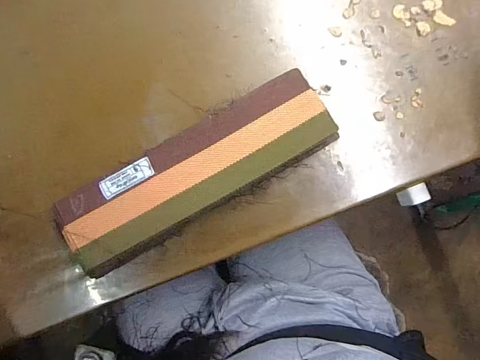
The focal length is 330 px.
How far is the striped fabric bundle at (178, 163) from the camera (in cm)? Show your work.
Edges: (68, 247), (323, 103)
True span ≈ 31.6 cm
Apparent span = √((323 - 68)² + (247 - 103)²) = 293 px
Depth = focal length × true span / apparent span = 330 × 31.6 / 293 = 35.6 cm
